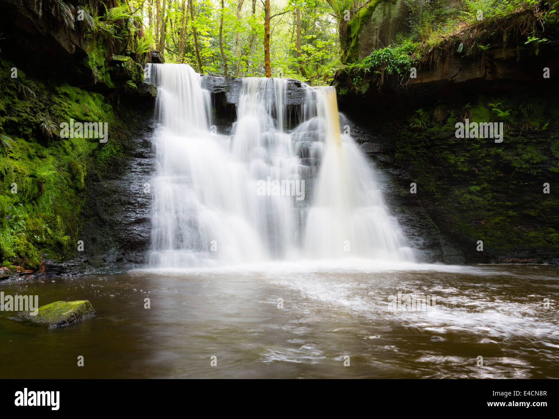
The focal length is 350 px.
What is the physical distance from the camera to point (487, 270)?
7.93m

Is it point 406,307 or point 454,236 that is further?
point 454,236

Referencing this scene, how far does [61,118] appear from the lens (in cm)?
789

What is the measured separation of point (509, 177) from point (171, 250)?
9.31 meters

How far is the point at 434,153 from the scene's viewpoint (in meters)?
10.5

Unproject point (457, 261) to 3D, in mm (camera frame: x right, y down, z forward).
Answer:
(4762, 1401, 9239)

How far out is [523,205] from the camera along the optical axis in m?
9.60

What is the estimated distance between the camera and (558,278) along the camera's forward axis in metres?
6.74

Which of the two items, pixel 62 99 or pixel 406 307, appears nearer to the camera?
pixel 406 307

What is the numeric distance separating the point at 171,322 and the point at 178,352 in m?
0.86

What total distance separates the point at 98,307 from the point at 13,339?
111 centimetres

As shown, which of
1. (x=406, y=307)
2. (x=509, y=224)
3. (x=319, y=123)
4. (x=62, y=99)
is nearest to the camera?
(x=406, y=307)

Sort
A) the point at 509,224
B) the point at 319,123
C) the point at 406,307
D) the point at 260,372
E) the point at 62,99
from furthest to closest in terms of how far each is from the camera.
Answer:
the point at 319,123 > the point at 509,224 > the point at 62,99 > the point at 406,307 > the point at 260,372

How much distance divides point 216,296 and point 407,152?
8.35 metres

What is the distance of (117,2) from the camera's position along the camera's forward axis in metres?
9.40

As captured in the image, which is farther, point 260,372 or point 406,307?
point 406,307

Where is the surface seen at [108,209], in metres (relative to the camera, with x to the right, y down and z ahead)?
(-4.02, -0.01, 8.16)

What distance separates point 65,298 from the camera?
4714 millimetres

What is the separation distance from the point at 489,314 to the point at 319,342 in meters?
2.29

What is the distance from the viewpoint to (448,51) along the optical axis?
965 centimetres

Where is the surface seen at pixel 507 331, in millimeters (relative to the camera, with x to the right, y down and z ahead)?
(2291, 1227, 3473)

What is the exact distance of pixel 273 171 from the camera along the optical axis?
10306mm

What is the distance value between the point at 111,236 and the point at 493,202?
10.1 metres
